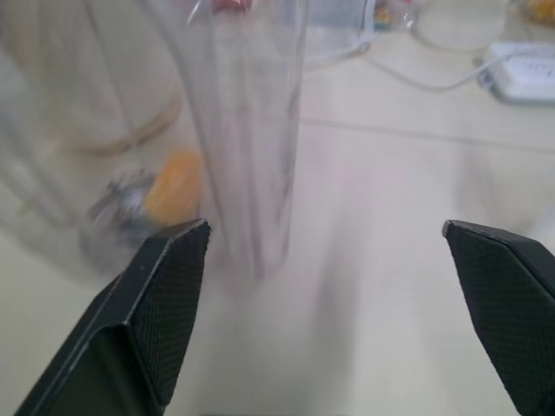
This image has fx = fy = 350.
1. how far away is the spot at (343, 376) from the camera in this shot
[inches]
6.7
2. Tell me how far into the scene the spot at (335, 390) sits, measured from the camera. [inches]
6.5
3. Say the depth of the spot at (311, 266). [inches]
8.4
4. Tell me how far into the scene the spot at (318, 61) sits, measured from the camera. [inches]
15.0
